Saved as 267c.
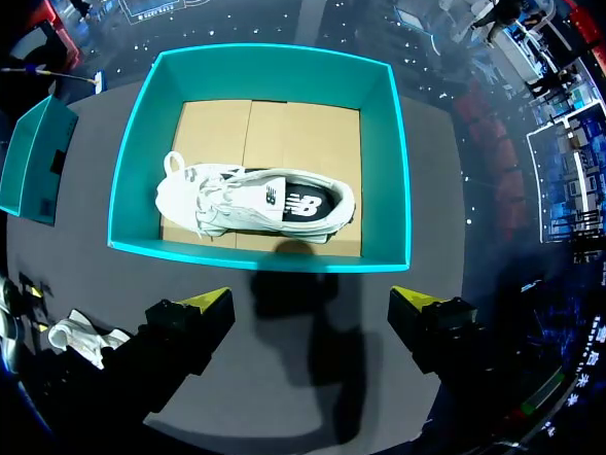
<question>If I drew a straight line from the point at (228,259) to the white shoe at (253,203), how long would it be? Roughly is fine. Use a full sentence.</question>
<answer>Measured point to point, the point at (228,259) and the white shoe at (253,203) are 3 inches apart.</answer>
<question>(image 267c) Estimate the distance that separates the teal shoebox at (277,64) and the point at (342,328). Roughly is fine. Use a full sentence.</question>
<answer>The direct distance between the teal shoebox at (277,64) and the point at (342,328) works out to 18 inches.</answer>
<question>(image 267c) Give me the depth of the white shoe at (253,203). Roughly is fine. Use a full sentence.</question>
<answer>Looking through the camera, the white shoe at (253,203) is about 10 inches away.</answer>
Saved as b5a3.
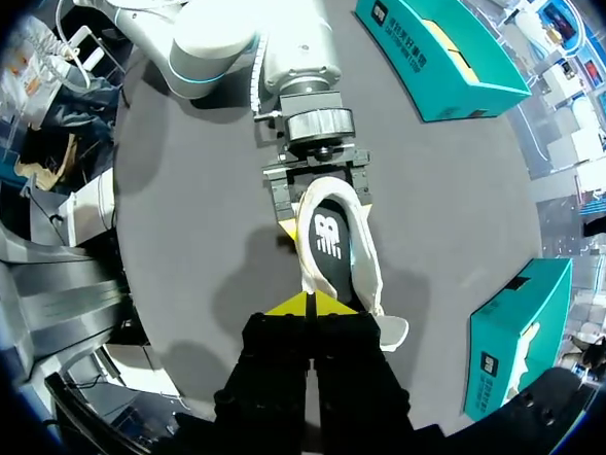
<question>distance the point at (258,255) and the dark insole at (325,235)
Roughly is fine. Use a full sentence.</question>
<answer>The distance of the point at (258,255) from the dark insole at (325,235) is about 4 inches.</answer>
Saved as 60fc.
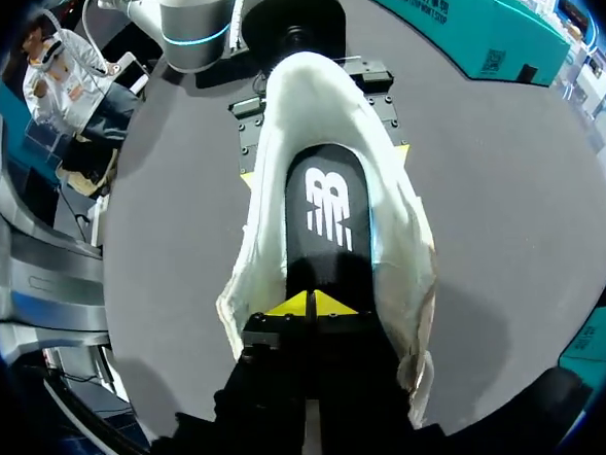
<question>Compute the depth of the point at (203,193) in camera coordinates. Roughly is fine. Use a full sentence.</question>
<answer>From where the picture was taken, the point at (203,193) is about 9 inches away.</answer>
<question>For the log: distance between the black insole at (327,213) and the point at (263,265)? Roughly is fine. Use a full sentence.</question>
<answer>A straight line from the black insole at (327,213) to the point at (263,265) would be 2 inches long.</answer>
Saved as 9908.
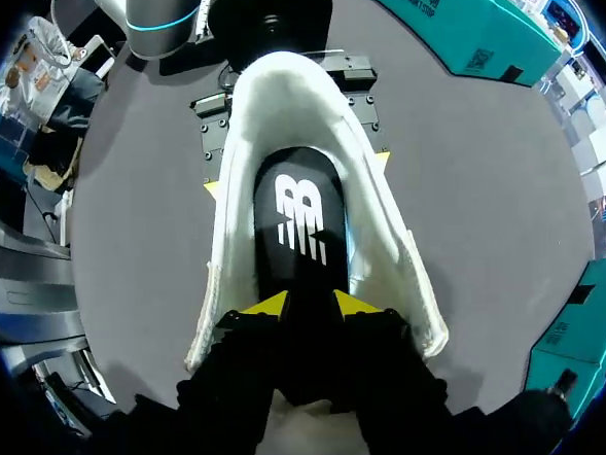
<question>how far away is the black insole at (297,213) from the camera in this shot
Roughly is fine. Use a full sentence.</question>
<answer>The black insole at (297,213) appears at a camera distance of 5 inches.</answer>
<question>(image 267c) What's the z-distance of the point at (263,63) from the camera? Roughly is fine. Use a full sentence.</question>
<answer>The camera sees the point at (263,63) at a depth of 10 inches.</answer>
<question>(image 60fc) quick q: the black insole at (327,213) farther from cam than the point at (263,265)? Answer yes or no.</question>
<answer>yes</answer>
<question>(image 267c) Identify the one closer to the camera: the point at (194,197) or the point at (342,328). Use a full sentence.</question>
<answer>Of the two, the point at (194,197) and the point at (342,328), the one nearest the camera is the point at (194,197).</answer>
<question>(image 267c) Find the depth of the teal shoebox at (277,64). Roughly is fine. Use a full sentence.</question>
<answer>The teal shoebox at (277,64) has a depth from the camera of 10 inches.</answer>
